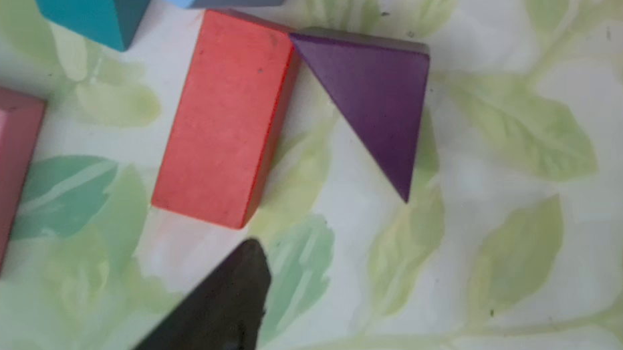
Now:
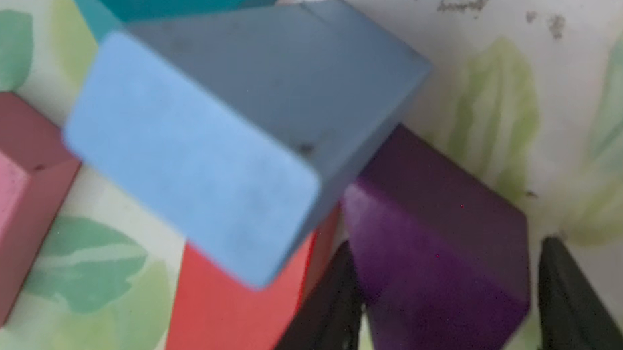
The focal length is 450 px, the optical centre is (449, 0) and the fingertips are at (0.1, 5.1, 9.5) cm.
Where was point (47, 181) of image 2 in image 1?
[20, 123]
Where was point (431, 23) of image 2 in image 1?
out of view
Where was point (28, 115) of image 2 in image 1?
out of view
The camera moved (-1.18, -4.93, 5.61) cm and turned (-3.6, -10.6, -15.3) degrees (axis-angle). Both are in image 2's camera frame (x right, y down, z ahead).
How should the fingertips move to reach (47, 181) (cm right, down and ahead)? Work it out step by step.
Same point in image 1: (20, 123)
Lens distortion: small
With the camera's turn undone = (20, 123) rotated by (3.6, 10.6, 15.3) degrees = (148, -11)
Disparity in y = -11 - 181 = -192 px
Pixels from centre = -11 - 0 = -11 px
Depth = (focal length × move down - pixels from centre × move ahead) / disparity = (450 × (-4.93) - (-11) × 5.61) / (-192) = (-2218.5 - (-61.71)) / (-192) = -2156.79 / (-192) = 11.2 cm
Right of the camera ≈ -10.0 cm
Down from the camera ≈ 4.2 cm
Offset = (right, down, depth) - fingertips = (-10.0, 4.2, 11.2) - (0.1, 5.1, 9.5) = (-10.1, -0.9, 1.7) cm
Would closing now pinch that exact spot? no
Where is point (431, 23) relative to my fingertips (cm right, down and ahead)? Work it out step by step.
Same point in image 1: out of view, so can't triangulate
Depth by eye ≈ 10.5 cm
Right of the camera = (x - centre x) × depth / focal length = (431 - 449) × 10.5 / 450 = -0.4 cm
Down from the camera = (y - centre y) × depth / focal length = (23 - 0) × 10.5 / 450 = 0.5 cm
Offset = (right, down, depth) - fingertips = (-0.4, 0.5, 10.5) - (0.1, 5.1, 9.5) = (-0.5, -4.6, 1.0) cm
Would closing now pinch that exact spot? no
